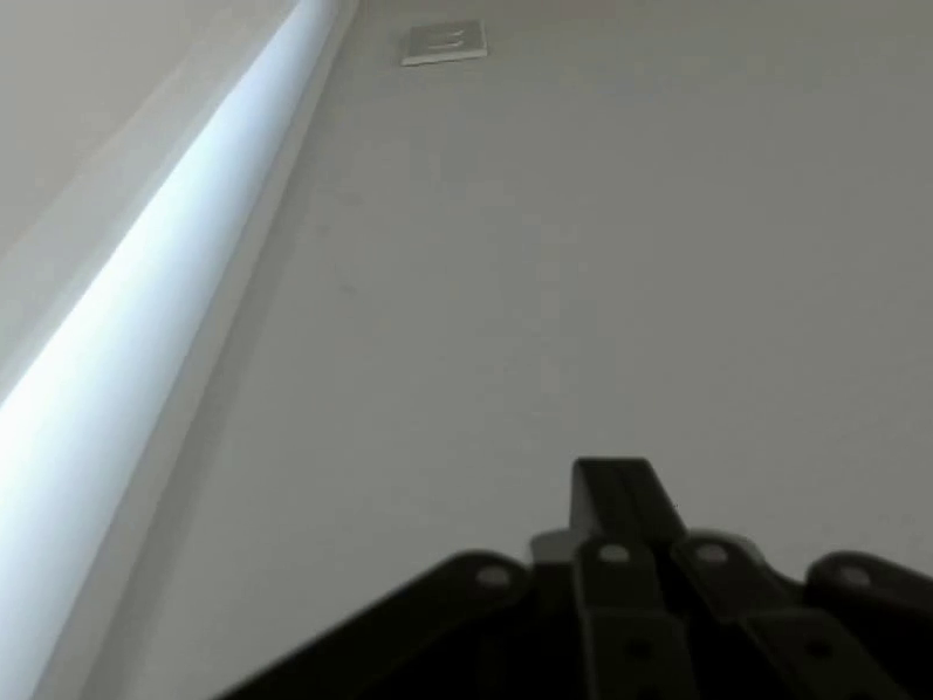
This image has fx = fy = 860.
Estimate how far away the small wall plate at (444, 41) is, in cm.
74.7
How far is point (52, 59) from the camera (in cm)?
39.6
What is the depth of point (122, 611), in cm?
27.6
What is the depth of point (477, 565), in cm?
12.0
